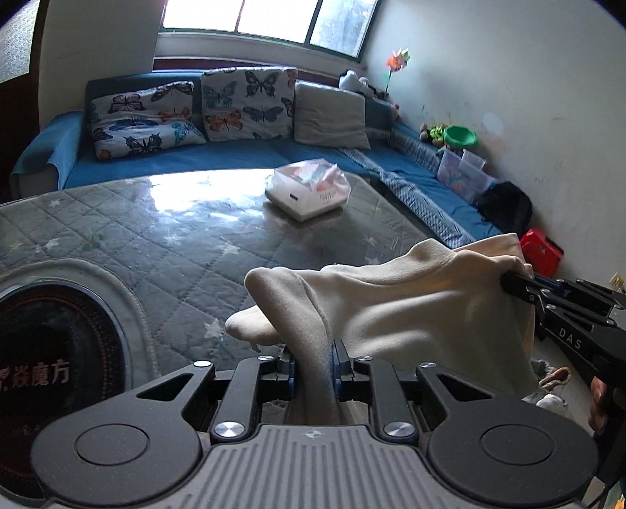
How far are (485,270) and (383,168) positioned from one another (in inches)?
66.91

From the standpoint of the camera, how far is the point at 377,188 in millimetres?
1672

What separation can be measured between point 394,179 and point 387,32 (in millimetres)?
1920

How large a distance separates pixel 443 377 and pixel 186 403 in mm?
80

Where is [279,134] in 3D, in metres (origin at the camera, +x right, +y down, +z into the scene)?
(-0.225, -0.898, 1.683)

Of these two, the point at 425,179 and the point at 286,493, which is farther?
the point at 425,179

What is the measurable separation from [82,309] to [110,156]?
4.053ft

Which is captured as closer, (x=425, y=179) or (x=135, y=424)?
(x=135, y=424)

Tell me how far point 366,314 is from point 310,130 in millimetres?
1835

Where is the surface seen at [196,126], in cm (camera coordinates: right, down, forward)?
(-68.0, -85.5, 140.8)

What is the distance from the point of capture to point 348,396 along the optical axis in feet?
0.329

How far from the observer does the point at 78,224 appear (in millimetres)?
294

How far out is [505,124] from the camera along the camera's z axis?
1.534 metres

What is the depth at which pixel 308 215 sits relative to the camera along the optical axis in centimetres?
42.0

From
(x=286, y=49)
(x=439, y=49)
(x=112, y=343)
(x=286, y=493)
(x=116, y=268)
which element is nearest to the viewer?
(x=286, y=493)

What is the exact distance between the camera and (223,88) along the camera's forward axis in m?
1.362

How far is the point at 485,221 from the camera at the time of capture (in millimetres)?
1576

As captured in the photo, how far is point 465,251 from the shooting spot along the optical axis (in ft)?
0.700

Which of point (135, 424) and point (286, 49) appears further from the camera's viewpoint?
point (286, 49)

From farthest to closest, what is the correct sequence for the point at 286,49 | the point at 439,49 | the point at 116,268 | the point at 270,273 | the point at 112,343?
the point at 286,49 > the point at 439,49 > the point at 116,268 > the point at 112,343 > the point at 270,273

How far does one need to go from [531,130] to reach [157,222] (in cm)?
218.1

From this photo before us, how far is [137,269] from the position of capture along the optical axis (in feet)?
0.912

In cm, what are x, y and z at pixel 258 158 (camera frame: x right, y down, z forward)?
(-29.1, -59.6, 138.1)
